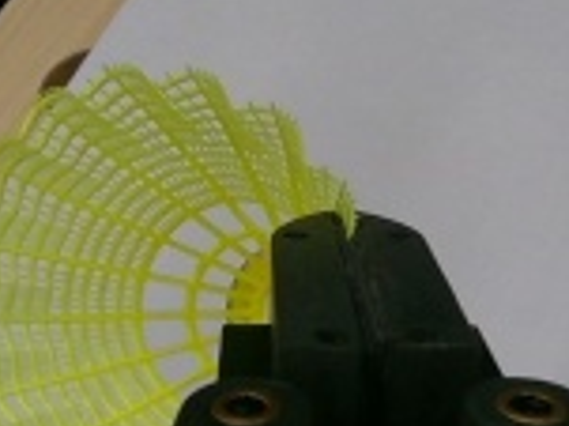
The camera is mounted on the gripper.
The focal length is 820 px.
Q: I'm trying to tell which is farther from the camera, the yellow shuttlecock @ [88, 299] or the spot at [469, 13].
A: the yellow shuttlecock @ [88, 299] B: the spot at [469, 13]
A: B
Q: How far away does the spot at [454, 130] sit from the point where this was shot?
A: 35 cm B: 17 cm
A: A
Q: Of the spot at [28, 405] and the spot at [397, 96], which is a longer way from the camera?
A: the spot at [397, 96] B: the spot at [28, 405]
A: A
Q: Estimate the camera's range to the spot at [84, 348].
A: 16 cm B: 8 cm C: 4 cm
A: A
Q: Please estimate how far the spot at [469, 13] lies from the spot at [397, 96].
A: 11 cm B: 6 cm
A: B
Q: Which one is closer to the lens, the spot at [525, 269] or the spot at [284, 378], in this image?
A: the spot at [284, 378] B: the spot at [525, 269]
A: A
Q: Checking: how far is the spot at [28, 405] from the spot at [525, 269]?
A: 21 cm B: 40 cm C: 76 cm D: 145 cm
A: A
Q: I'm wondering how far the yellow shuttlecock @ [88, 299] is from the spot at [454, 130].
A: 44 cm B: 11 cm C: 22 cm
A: C
